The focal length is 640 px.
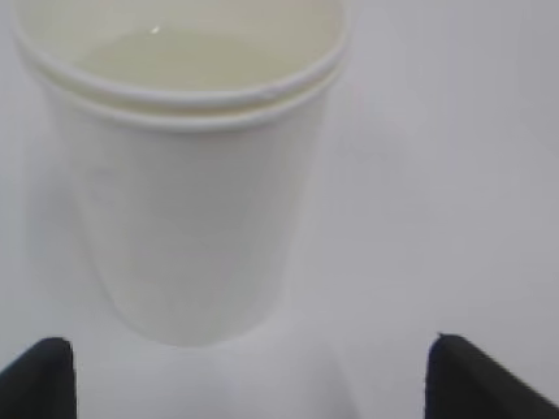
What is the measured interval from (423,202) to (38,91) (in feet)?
0.528

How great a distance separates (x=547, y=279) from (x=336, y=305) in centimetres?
6.7

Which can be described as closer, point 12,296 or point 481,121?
point 12,296

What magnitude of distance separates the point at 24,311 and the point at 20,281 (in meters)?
0.012

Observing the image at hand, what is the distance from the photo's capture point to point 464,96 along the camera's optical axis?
0.275 m

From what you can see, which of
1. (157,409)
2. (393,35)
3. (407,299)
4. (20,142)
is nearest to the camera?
(157,409)

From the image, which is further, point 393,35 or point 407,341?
point 393,35

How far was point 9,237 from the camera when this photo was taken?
0.202 metres

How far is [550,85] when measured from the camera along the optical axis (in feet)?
0.934

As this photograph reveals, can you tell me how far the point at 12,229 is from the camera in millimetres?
204

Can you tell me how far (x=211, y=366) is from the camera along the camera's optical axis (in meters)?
0.172

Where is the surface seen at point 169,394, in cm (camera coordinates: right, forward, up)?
(-2.9, 16.4, -4.8)

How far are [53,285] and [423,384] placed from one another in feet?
0.358

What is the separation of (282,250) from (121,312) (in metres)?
0.053

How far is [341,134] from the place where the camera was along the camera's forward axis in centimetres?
25.2

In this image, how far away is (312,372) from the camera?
6.79 inches

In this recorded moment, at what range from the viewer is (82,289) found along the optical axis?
0.616ft

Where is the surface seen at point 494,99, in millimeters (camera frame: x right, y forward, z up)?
(89, 275, 46)

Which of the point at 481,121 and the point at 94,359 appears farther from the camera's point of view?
the point at 481,121

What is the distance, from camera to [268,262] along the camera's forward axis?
0.189 metres

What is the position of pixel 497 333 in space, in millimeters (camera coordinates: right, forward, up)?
(61, 186, -35)

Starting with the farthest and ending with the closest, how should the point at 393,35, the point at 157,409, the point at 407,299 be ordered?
the point at 393,35
the point at 407,299
the point at 157,409

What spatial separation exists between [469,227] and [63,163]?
0.473ft
